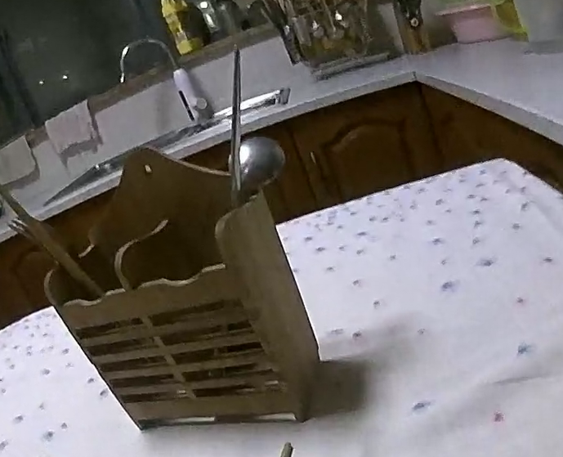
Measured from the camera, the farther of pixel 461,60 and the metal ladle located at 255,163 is pixel 461,60.
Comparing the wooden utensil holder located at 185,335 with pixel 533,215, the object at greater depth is pixel 533,215.
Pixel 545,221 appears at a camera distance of 41.1 centimetres.
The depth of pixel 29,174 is 191.2 centimetres.
